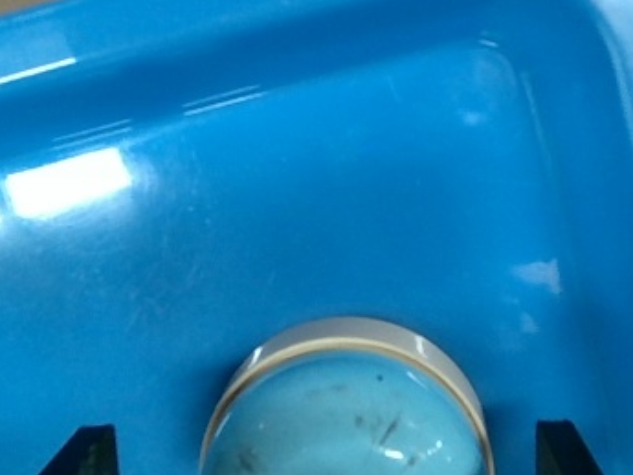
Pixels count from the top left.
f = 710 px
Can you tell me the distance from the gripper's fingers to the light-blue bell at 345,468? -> The light-blue bell at 345,468 is 1.4 in away.
